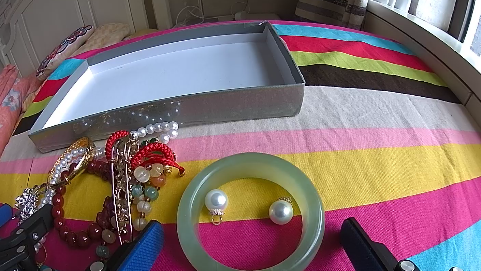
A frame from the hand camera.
Edge to edge, how wide is the pearl at 280,211 in m? about 0.013 m
Which has the larger distance to the camera, the pearl at 280,211 or the shallow grey box at 231,71? the shallow grey box
how far is it the pearl at 280,211 to the shallow grey box at 231,71
In m, please. about 0.164 m
